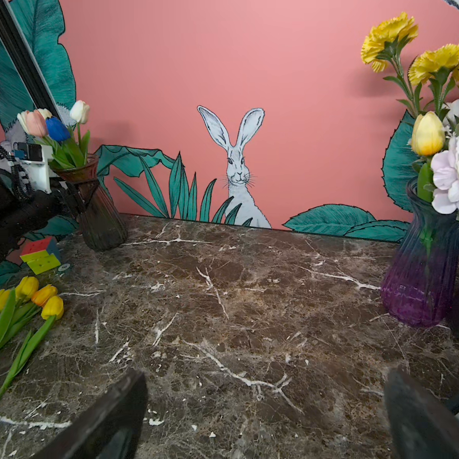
How much should the hand move in the plane perpendicular to the gripper's axis to point right at the yellow tulip at (427, 135)? Answer in a sentence.
Answer:
Lining up the fingers on the yellow tulip at (427, 135) means moving them 184 millimeters right and 50 millimeters up.
How far in front of the end effector tip, along its axis, is the yellow tulip at (427, 135)? Answer in a sentence.
Answer:
Ignoring sideways offset, the yellow tulip at (427, 135) is ahead of the fingertips along the tool axis by 249 millimeters.
How far ahead of the fingertips is the vase at (417, 287), measured along the gripper's pointing direction? Answer in a sentence.
Answer:
The gripper's remaining advance to be level with the vase at (417, 287) is 272 millimeters.
So is the vase at (417, 287) left of the fingers, or right of them? Answer in a sentence.
Answer:
Compared with the jaws, the vase at (417, 287) is off to the right.
